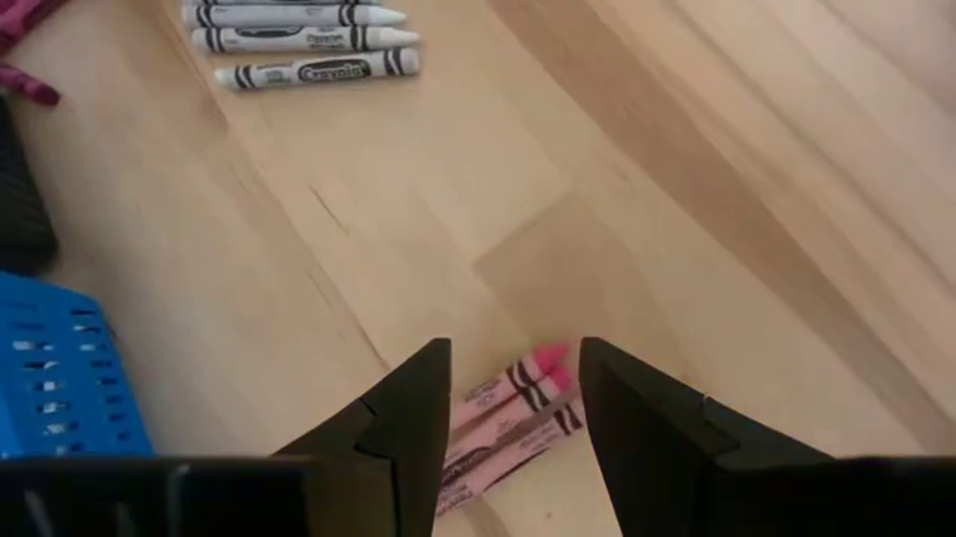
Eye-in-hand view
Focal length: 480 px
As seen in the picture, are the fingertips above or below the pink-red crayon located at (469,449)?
above
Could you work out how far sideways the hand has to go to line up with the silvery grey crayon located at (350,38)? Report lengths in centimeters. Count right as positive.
-5.8
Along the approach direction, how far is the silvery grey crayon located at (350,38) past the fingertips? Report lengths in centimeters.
10.5
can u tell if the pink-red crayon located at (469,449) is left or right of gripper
left
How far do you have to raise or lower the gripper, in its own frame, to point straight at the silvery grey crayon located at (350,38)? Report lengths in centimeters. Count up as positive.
+7.4
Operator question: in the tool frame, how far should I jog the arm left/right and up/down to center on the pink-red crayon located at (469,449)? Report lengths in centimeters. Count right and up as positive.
[-1.3, -5.5]
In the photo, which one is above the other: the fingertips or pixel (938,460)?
the fingertips
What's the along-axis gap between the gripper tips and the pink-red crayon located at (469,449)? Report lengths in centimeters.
3.2
